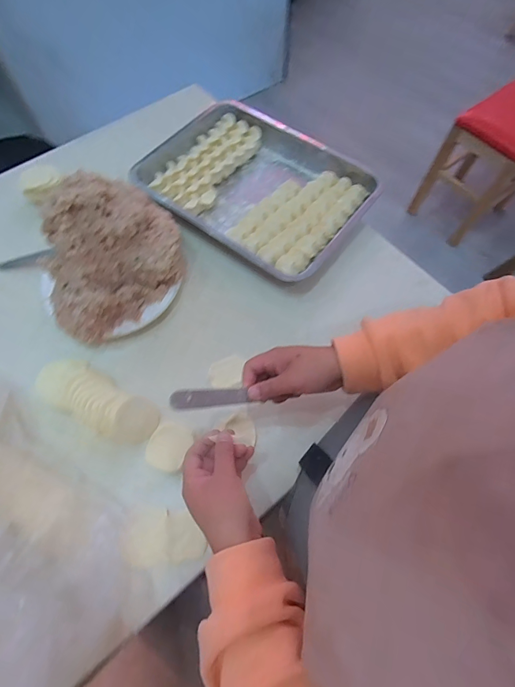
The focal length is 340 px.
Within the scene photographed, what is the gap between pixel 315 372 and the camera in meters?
0.37

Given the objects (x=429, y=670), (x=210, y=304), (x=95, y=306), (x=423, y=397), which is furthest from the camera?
(x=210, y=304)

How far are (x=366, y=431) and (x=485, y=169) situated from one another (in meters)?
1.56

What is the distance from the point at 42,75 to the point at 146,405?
191.2cm

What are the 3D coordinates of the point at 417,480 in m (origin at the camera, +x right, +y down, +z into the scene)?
(0.093, 0.080, 0.197)

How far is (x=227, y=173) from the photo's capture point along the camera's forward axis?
2.178ft

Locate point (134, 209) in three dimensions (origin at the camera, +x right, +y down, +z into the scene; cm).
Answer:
(-18.1, -19.7, 49.9)

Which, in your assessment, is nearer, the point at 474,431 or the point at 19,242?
the point at 474,431

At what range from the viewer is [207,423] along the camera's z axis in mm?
481

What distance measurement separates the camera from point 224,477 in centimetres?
34.9

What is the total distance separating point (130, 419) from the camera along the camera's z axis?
45.2 centimetres

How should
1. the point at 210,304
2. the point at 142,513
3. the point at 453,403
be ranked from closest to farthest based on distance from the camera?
1. the point at 453,403
2. the point at 142,513
3. the point at 210,304

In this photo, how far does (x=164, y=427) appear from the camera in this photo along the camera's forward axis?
0.47 m

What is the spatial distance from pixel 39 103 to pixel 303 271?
1.87m

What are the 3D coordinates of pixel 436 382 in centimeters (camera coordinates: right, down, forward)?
(12.5, 2.8, 23.7)

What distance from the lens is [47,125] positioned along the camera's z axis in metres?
1.71

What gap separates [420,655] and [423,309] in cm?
30.5

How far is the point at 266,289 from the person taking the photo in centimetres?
56.8

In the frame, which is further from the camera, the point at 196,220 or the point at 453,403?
the point at 196,220

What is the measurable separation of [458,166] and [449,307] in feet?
4.44

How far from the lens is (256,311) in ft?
1.84

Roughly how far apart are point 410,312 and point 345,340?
0.254 feet

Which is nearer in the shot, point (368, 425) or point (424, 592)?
point (424, 592)
